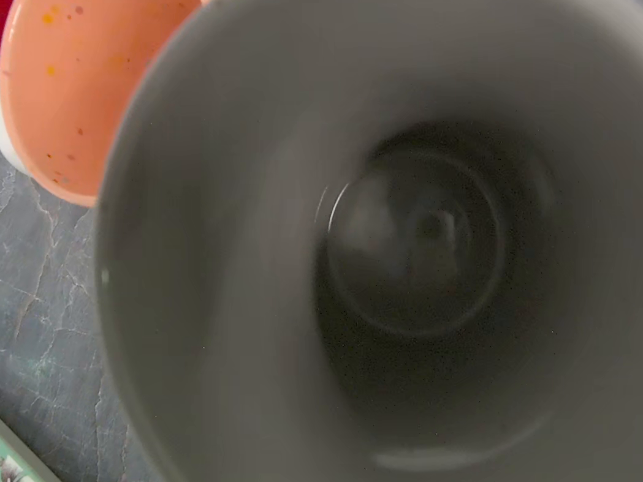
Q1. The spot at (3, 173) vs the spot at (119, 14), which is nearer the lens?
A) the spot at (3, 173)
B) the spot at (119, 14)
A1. B

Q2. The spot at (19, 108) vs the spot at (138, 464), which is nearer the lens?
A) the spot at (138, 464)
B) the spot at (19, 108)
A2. B

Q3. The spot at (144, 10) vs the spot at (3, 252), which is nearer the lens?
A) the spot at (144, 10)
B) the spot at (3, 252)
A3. A

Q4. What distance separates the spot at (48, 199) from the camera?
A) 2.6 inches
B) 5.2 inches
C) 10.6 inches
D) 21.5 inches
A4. C

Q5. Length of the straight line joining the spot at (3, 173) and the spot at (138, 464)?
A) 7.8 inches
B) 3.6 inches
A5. A

